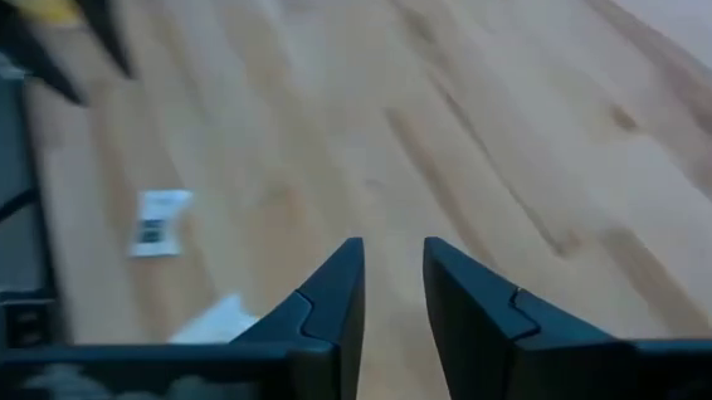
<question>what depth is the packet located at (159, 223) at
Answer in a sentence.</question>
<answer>The distance from the camera to the packet located at (159, 223) is 347 millimetres.</answer>
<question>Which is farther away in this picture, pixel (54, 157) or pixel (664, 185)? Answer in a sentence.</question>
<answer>Seen from the camera, of pixel (54, 157) and pixel (664, 185) the further one is pixel (54, 157).</answer>
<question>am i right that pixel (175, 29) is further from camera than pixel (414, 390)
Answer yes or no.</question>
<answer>Yes.</answer>
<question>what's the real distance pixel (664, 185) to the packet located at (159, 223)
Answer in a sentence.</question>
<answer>The distance of pixel (664, 185) from the packet located at (159, 223) is about 367 millimetres.</answer>
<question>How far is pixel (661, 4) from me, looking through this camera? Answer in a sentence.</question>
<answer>Relative to the camera, pixel (661, 4) sits at a depth of 264 millimetres.</answer>
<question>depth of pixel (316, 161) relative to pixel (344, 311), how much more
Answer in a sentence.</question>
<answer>Measured from the camera, pixel (316, 161) sits behind pixel (344, 311) by 249 millimetres.</answer>
